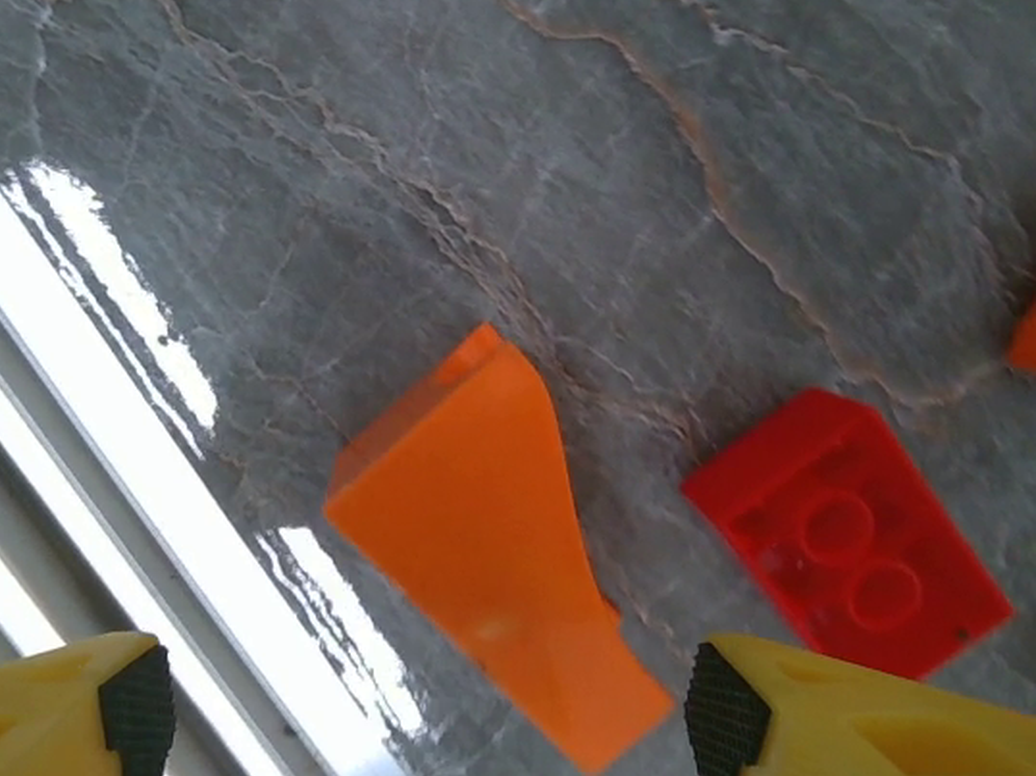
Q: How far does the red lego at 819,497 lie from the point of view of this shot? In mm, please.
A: That's 125 millimetres.
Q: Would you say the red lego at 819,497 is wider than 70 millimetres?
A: Nope.
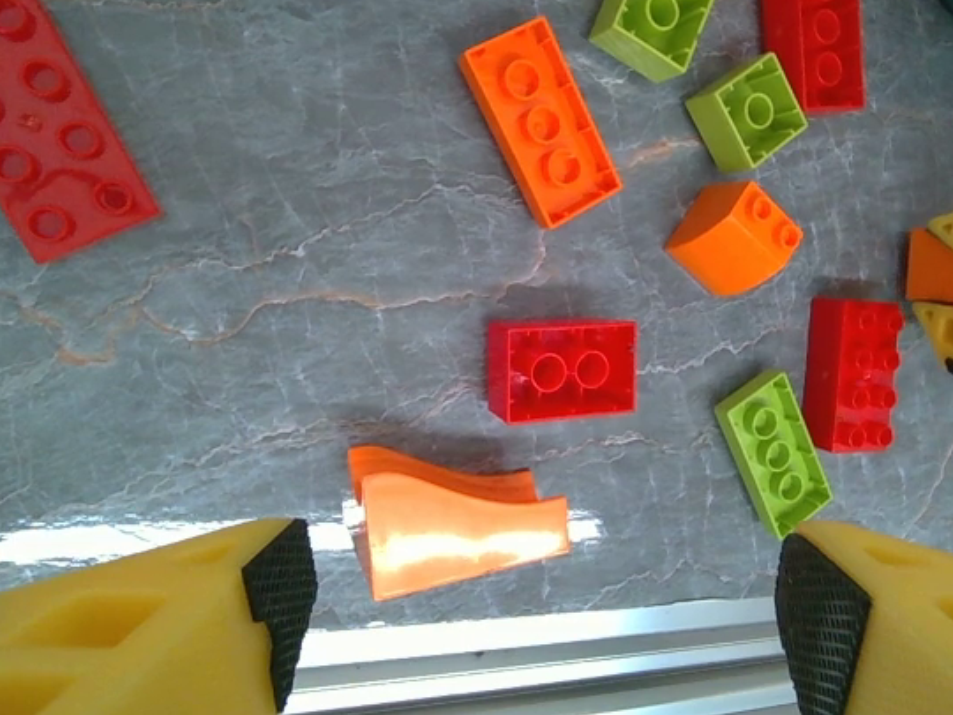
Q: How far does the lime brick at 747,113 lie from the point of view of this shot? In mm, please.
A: That's 264 millimetres.
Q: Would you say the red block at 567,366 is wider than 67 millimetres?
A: Nope.
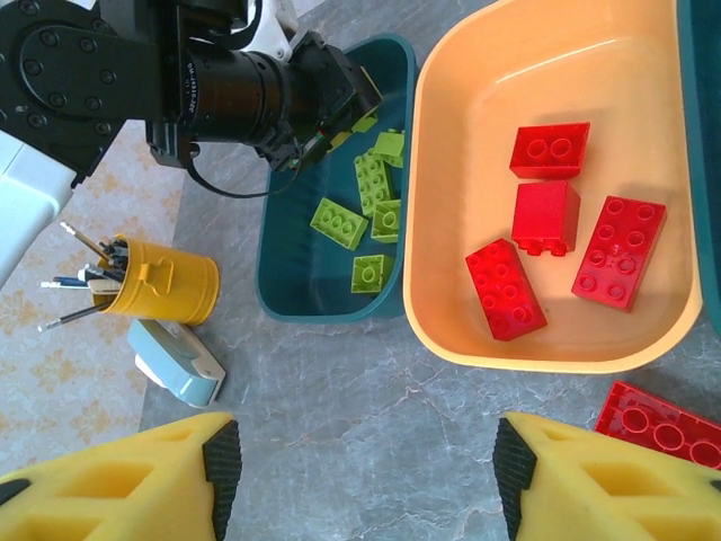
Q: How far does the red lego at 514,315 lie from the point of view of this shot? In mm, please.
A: That's 286 millimetres.
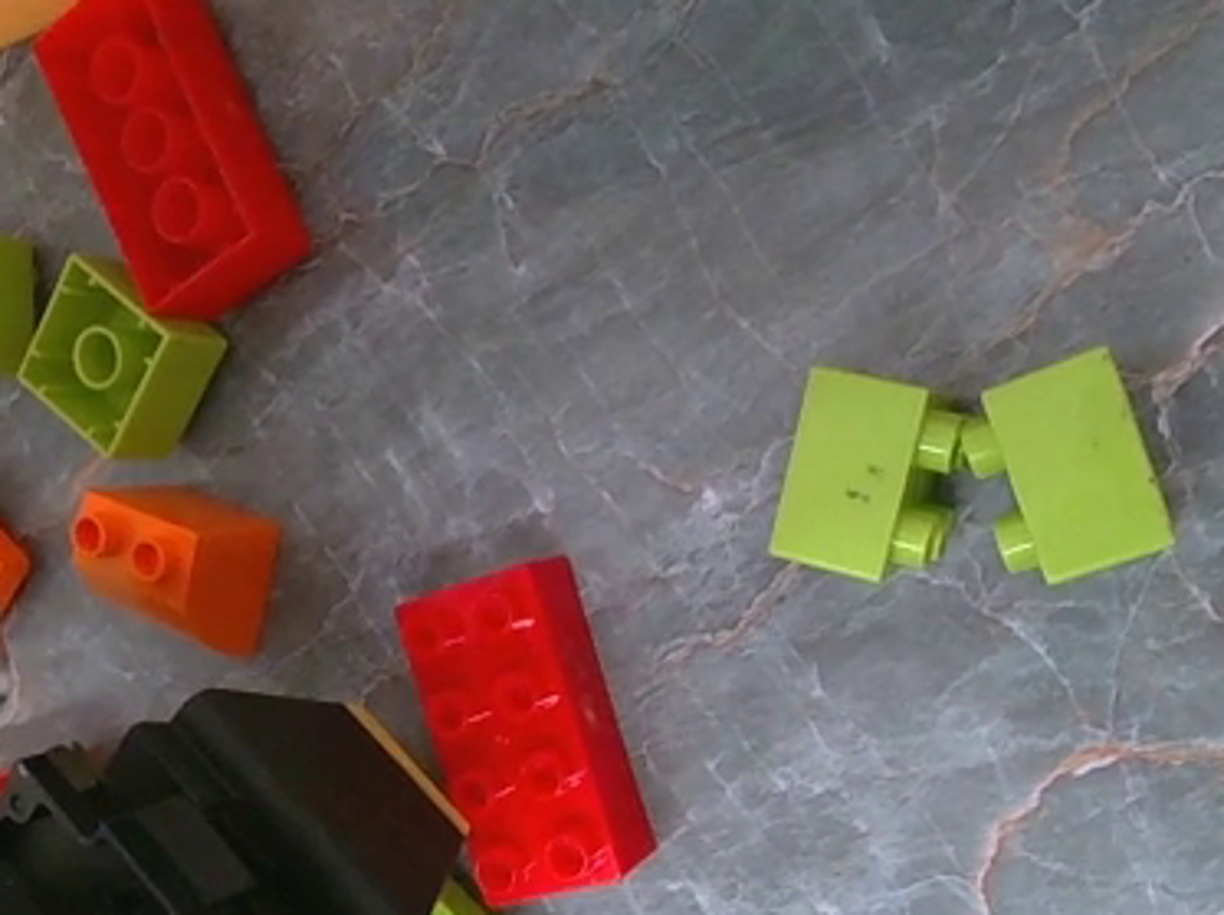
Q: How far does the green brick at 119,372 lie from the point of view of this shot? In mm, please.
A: That's 269 millimetres.
